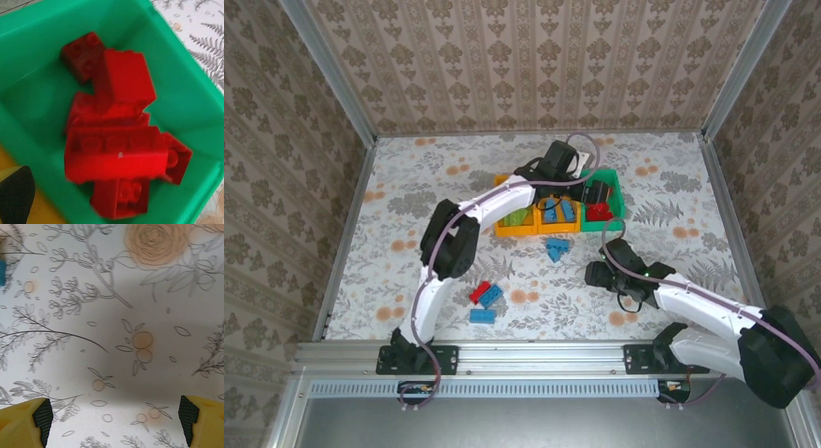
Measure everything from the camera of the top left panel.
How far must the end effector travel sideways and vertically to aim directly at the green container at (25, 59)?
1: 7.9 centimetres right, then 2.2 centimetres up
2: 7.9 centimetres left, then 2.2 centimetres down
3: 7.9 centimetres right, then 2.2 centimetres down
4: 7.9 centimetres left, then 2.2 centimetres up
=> 4
